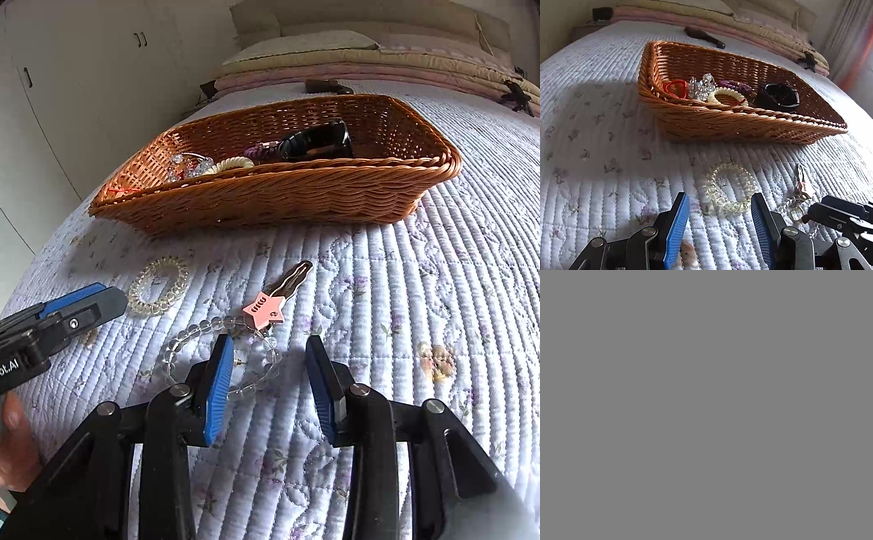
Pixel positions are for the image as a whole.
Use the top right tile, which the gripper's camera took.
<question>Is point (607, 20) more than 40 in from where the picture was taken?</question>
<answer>yep</answer>
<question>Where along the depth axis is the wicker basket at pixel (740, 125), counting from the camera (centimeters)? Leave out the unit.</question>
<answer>15.8</answer>
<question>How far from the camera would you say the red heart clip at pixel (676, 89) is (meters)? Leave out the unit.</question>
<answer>0.240</answer>
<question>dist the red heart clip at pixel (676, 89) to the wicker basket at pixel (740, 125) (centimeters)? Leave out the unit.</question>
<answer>12.2</answer>
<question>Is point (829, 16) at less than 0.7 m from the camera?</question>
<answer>nope</answer>
